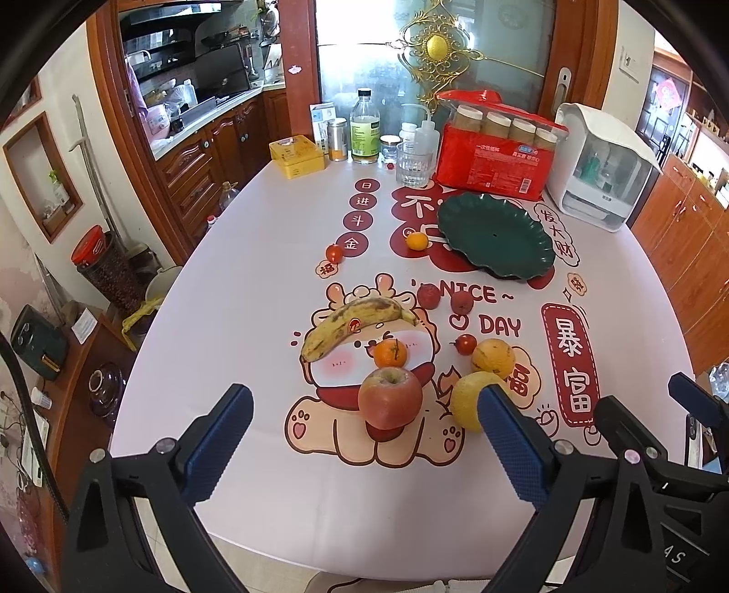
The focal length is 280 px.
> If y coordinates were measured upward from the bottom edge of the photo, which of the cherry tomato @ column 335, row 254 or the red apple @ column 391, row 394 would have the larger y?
The cherry tomato.
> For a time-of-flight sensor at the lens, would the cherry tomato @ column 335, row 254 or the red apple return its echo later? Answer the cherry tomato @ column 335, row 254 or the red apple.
The cherry tomato.
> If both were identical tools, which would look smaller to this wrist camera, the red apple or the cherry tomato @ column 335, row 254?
The cherry tomato.
